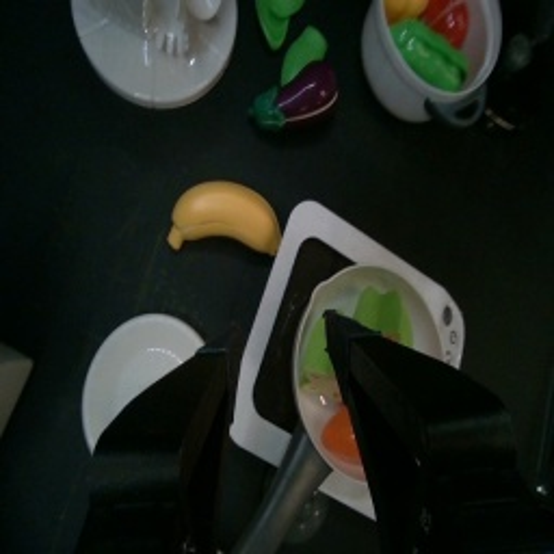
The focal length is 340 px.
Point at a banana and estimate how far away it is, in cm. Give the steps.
Pixel: (226, 210)
Edge pixels: (171, 213), (275, 220)
Apparent size = sqrt((275 - 171)^2 + (220 - 213)^2) = 104 px
Real size ≈ 8.1 cm
Distance from the camera = focal length * real size / apparent size = 340 * 8.1 / 104 = 26.5 cm
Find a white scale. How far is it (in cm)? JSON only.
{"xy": [301, 271], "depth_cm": 26.5}
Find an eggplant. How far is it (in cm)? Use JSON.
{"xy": [301, 98], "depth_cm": 27.8}
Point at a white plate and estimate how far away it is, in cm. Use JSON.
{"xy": [152, 44], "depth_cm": 27.6}
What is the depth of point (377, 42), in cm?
27.8
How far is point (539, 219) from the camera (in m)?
0.34
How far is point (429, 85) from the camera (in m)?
0.27
